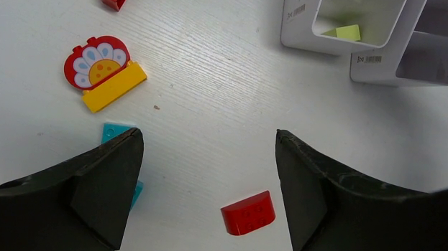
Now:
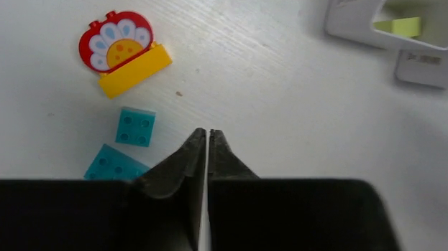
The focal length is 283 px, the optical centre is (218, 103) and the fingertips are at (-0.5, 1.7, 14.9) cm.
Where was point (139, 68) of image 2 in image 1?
[118, 84]
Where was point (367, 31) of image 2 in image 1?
[313, 37]
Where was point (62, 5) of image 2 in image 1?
[49, 36]
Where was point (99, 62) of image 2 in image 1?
[82, 81]
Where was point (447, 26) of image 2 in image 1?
[379, 29]
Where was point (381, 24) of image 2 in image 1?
[328, 33]
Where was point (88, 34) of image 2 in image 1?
[71, 57]
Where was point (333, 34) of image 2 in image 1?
[288, 45]
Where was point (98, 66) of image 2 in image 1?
[82, 84]
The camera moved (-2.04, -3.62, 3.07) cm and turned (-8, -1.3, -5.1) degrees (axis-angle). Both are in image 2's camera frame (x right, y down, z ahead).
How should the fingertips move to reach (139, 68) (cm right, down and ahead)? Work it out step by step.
In image 1: (118, 84)
Lens distortion: small
Corrected for the turn = (118, 84) rotated by (8, 1.3, 5.1) degrees = (127, 35)
Shift in y = 35 - 68 = -33 px
Pixels from centre = 35 - 103 = -68 px
Depth = (focal length * move down - pixels from centre * move ahead) / shift = (283 * (-3.62) - (-68) * 3.07) / (-33) = (-1024.46 - (-208.76)) / (-33) = -815.7 / (-33) = 24.7 cm
Right of the camera = (x - centre x) * depth / focal length = (139 - 218) * 24.7 / 283 = -6.9 cm
Down from the camera = (y - centre y) * depth / focal length = (68 - 103) * 24.7 / 283 = -3.1 cm
Offset = (right, down, depth) - fingertips = (-6.9, -3.1, 24.7) - (-0.5, 1.7, 14.9) = (-6.4, -4.8, 9.8) cm
If I closed now, would that point be between the fingertips? no
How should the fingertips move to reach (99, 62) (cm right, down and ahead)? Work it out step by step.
In image 1: (82, 81)
Lens distortion: small
Corrected for the turn = (82, 81) rotated by (8, 1.3, 5.1) degrees = (91, 29)
Shift in y = 29 - 62 = -33 px
Pixels from centre = 29 - 103 = -74 px
Depth = (focal length * move down - pixels from centre * move ahead) / shift = (283 * (-3.62) - (-74) * 3.07) / (-33) = (-1024.46 - (-227.18)) / (-33) = -797.28 / (-33) = 24.2 cm
Right of the camera = (x - centre x) * depth / focal length = (99 - 218) * 24.2 / 283 = -10.2 cm
Down from the camera = (y - centre y) * depth / focal length = (62 - 103) * 24.2 / 283 = -3.5 cm
Offset = (right, down, depth) - fingertips = (-10.2, -3.5, 24.2) - (-0.5, 1.7, 14.9) = (-9.7, -5.2, 9.3) cm
If I closed now, would that point be between the fingertips? no
